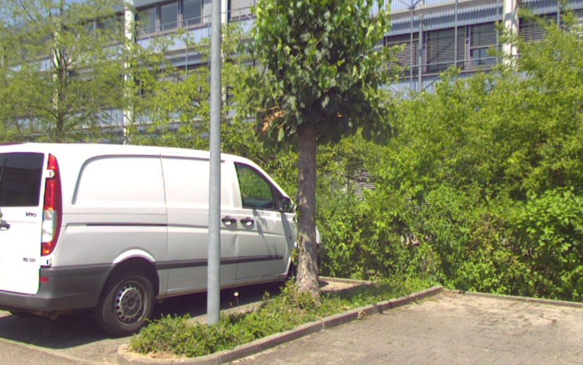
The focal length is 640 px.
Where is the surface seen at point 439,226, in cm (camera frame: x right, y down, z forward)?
(213, 62, 929)

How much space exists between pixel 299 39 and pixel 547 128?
12.4 feet

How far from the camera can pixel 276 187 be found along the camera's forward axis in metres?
8.44

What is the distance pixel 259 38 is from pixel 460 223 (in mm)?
4231

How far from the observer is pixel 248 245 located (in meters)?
7.73

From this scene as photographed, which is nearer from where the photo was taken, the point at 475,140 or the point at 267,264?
the point at 267,264

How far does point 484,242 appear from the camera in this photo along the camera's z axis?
28.9 feet

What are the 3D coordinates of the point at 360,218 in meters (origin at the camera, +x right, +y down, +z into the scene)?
(1.09, 0.55, 10.04)

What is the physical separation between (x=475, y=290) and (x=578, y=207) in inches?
65.4

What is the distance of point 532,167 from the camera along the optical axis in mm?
9165

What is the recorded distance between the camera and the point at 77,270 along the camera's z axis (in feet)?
18.7

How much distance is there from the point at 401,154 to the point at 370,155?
5.13ft

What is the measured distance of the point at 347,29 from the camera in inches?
260

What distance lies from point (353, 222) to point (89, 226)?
5.13 m

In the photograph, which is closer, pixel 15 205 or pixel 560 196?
pixel 15 205

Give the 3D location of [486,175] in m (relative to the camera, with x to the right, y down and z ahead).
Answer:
(3.02, -0.11, 10.00)

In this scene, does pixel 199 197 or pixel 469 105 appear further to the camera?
pixel 469 105

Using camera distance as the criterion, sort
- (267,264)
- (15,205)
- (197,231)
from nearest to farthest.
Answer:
(15,205) < (197,231) < (267,264)

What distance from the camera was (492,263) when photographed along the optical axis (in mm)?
8693

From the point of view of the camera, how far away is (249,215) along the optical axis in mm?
7772

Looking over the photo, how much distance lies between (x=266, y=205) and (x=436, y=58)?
21190mm

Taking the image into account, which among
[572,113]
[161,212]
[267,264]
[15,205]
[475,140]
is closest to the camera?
[15,205]

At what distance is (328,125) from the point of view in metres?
6.87
